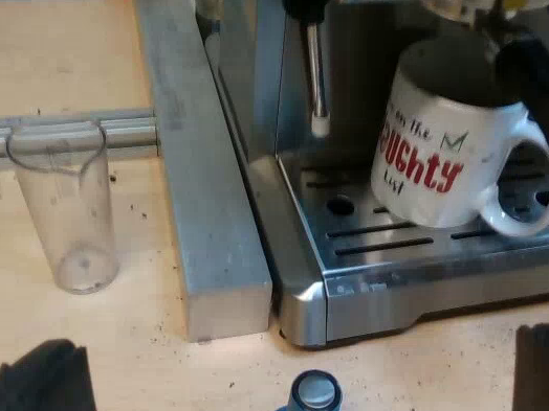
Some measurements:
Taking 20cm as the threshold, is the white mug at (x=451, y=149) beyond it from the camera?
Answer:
yep
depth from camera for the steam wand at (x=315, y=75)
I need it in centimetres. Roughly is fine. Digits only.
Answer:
41
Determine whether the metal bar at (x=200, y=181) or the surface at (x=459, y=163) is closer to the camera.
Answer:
surface at (x=459, y=163)
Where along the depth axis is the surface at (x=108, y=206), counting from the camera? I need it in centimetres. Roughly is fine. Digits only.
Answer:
39
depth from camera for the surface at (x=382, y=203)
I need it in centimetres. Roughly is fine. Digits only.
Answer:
42
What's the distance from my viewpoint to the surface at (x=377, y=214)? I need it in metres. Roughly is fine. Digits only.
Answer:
0.41
